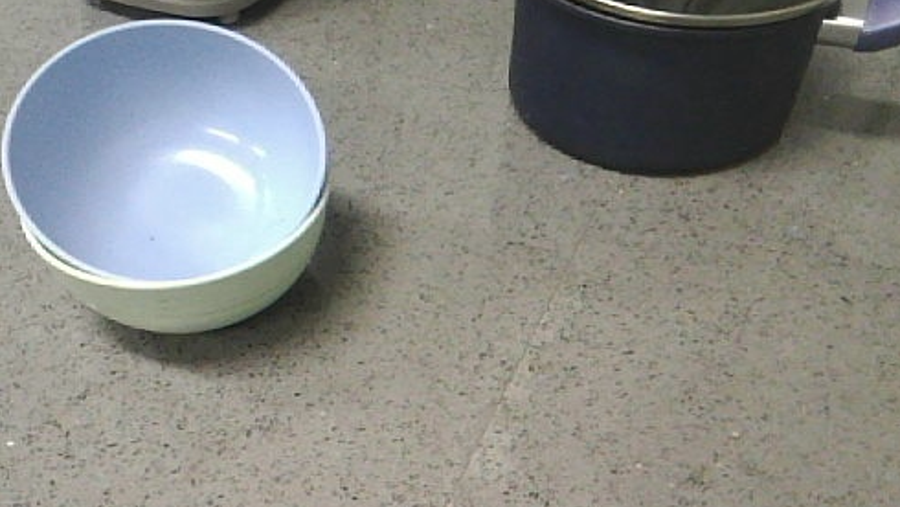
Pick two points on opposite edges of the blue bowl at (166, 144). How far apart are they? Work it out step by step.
True span: about 13.2 cm
Opposite edges: (2, 150), (326, 150)
Apparent span = 326 - 2 = 324 px
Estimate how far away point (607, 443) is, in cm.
36.4
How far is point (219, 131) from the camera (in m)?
0.43
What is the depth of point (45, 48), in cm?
58.1
